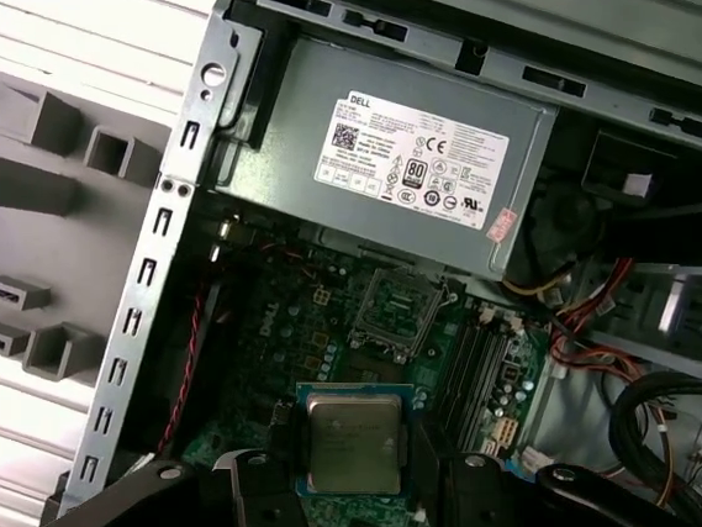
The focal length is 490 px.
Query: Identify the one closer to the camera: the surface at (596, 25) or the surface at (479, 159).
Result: surface at (479, 159)
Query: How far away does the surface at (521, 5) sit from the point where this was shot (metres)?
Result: 0.374
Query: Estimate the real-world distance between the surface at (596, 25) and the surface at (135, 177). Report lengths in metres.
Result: 0.362
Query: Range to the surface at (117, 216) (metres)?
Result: 0.368
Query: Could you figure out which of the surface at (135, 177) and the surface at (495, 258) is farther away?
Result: surface at (135, 177)
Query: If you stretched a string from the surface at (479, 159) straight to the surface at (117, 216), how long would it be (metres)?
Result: 0.279
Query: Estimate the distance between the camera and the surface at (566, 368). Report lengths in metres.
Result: 0.366
